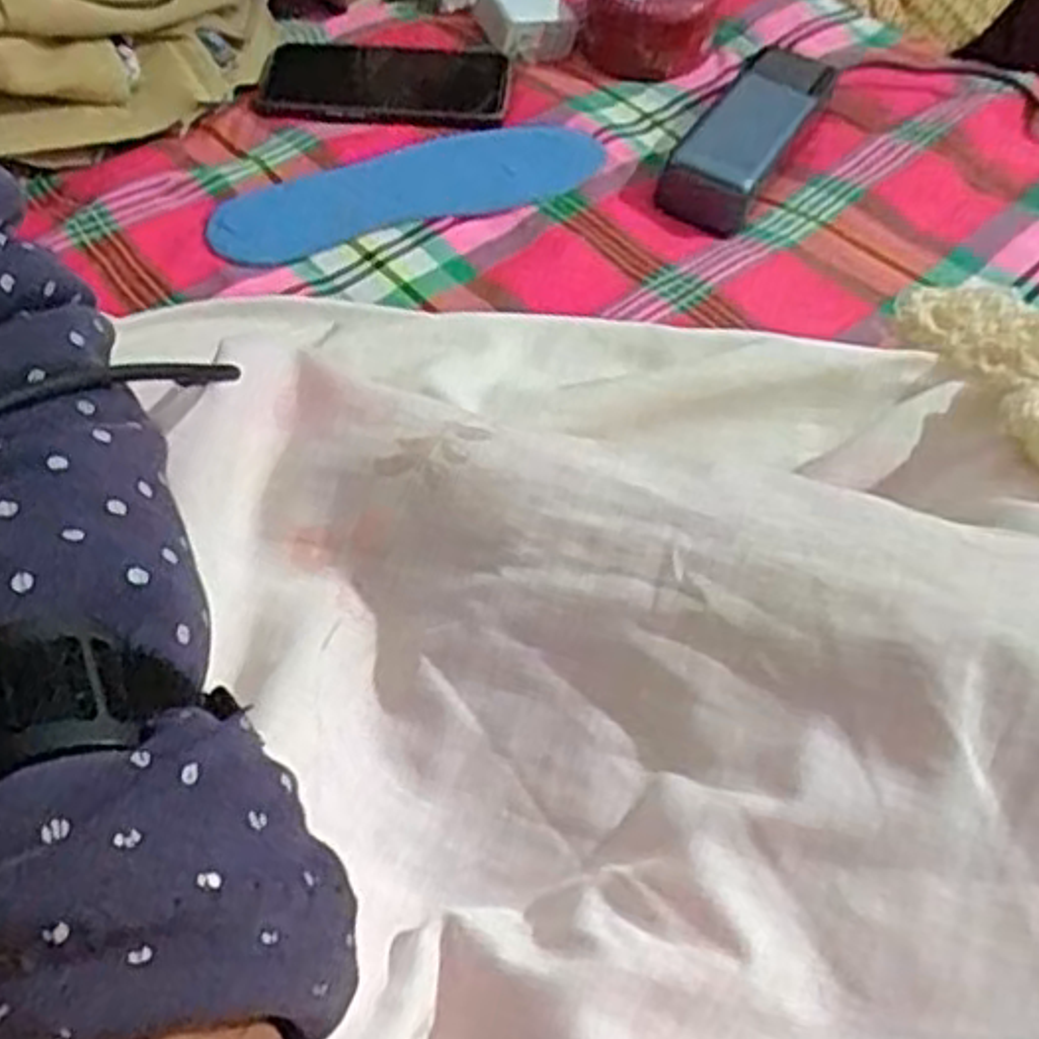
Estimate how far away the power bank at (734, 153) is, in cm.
67.6
